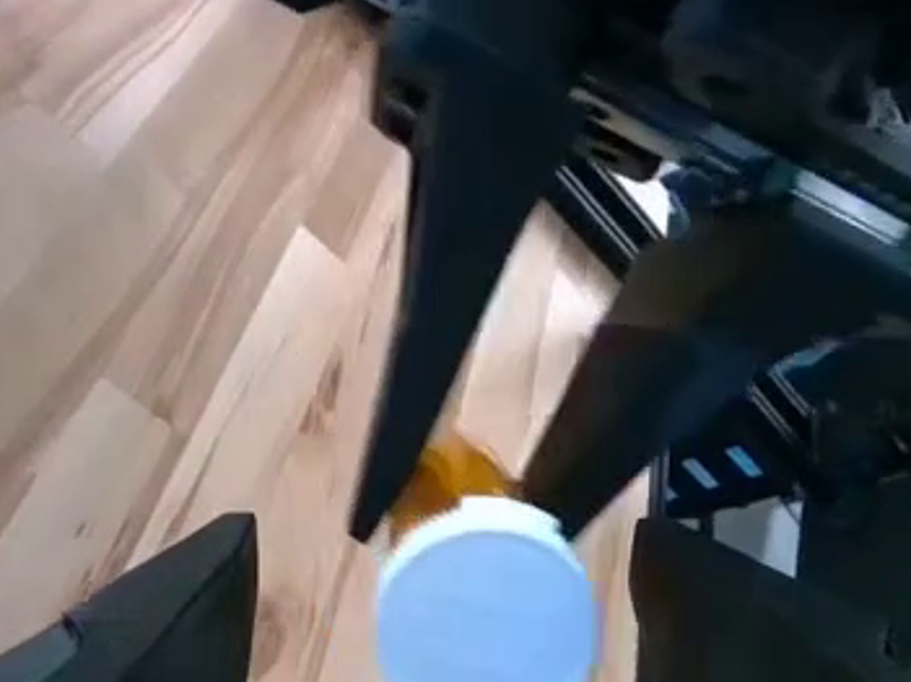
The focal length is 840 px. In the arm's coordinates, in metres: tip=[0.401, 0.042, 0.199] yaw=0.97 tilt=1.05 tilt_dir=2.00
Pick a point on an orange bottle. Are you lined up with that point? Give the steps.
Orange bottle: pixel (486, 605)
Going straight down, the gripper lands at: (461, 557)
Offset right in the picture ≈ 0.002 m
Offset up in the picture ≈ -0.006 m
Picture right, in the arm's axes = (cos(yaw), sin(yaw)) = (cos(0.97), sin(0.97)) = (0.565, 0.825)
Picture up, in the arm's axes = (-sin(yaw), cos(yaw)) = (-0.825, 0.565)
Move = offset right * picture right + offset up * picture up = 0.002 * (0.565, 0.825) + (-0.006) * (-0.825, 0.565) = (0.006, -0.002) m
Target = tip + move = (0.401, 0.042) + (0.006, -0.002) = (0.407, 0.040) m
Length of the move = sqrt(0.006^2 + (-0.002)^2) = 0.006 m
Lined up (within 0.02 m)? 0.006 < 0.02, so yes
